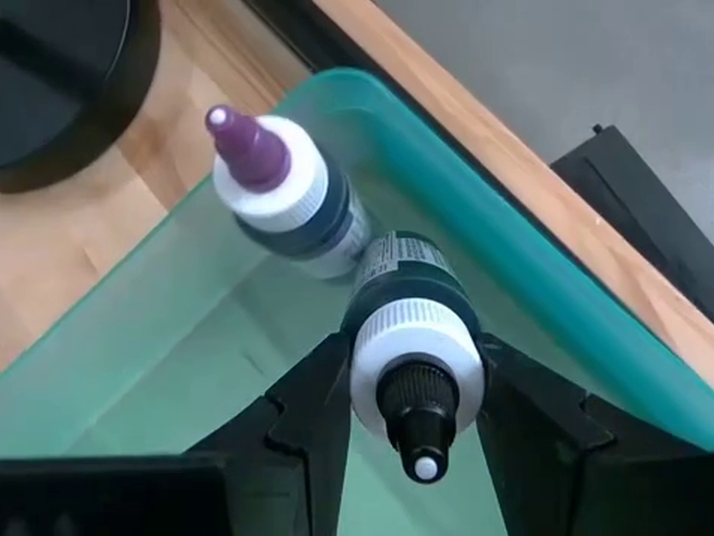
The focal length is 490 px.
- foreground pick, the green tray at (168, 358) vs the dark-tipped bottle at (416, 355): dark-tipped bottle
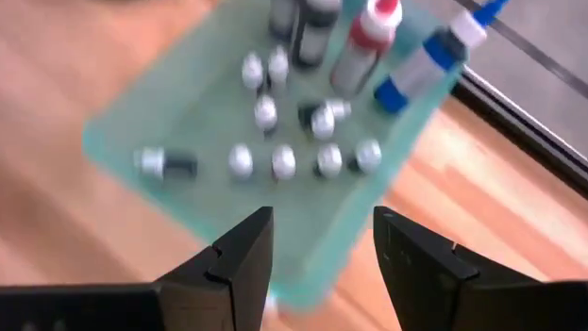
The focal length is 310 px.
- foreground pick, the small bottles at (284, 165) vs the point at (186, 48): small bottles at (284, 165)
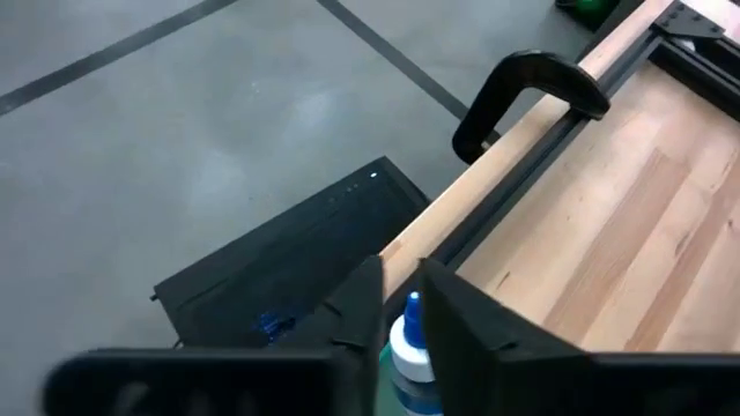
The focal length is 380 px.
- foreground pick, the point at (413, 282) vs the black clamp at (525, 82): point at (413, 282)
